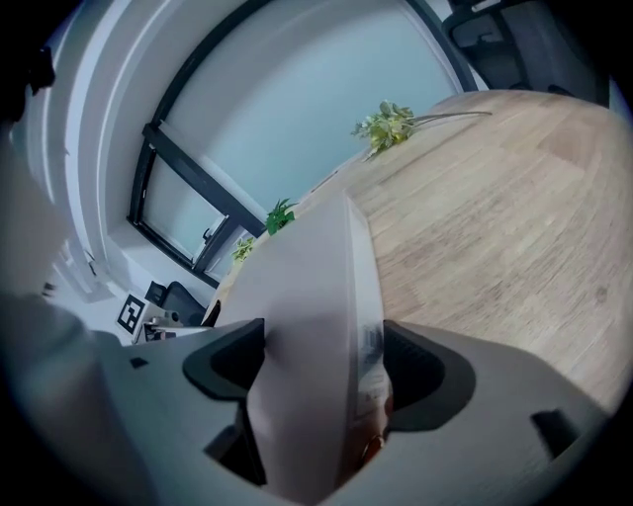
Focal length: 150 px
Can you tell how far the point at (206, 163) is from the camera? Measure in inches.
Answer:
The depth is 28.6 inches.
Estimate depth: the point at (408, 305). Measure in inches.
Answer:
I'd estimate 4.1 inches.
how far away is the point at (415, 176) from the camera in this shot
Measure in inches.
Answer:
Its depth is about 7.5 inches.
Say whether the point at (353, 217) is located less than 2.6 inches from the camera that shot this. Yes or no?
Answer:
no
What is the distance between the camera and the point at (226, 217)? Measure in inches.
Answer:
Maybe 35.9 inches.
